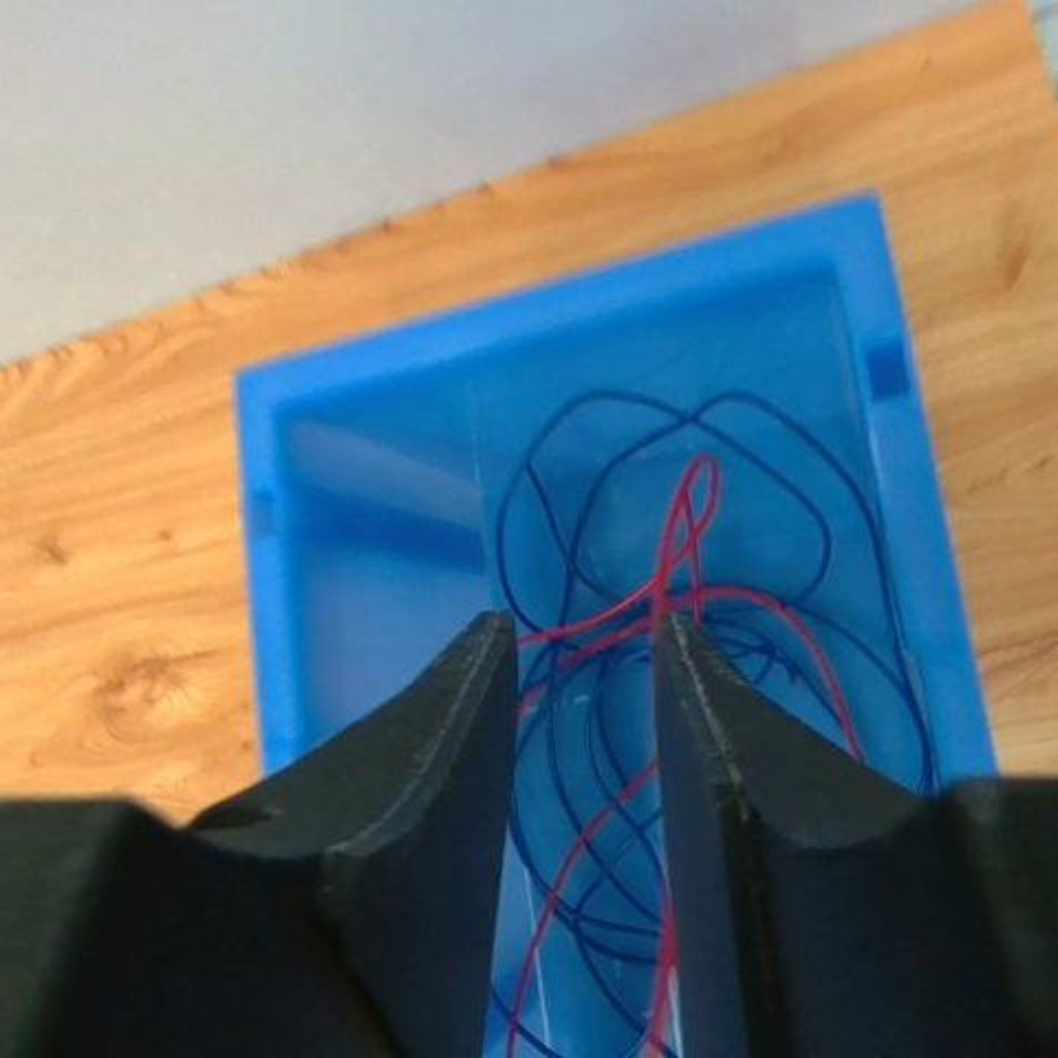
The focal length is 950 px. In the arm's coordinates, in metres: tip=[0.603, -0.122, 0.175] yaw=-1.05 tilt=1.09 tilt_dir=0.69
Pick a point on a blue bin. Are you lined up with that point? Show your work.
Blue bin: pixel (366, 554)
Going straight down, the gripper lands at: (738, 666)
Offset right in the picture ≈ -0.085 m
Offset up in the picture ≈ 0.027 m
Picture right, in the arm's axes = (cos(yaw), sin(yaw)) = (cos(-1.05), sin(-1.05)) = (0.498, -0.867)
Picture up, in the arm's axes = (-sin(yaw), cos(yaw)) = (0.867, 0.498)
Move = offset right * picture right + offset up * picture up = -0.085 * (0.498, -0.867) + 0.027 * (0.867, 0.498) = (-0.019, 0.087) m
New position = tip + move = (0.603, -0.122) + (-0.019, 0.087) = (0.584, -0.035) m
Distance to move = sqrt((-0.019)^2 + 0.087^2) = 0.089 m
Lined up (within 0.02 m)? 0.089 >= 0.02, so no
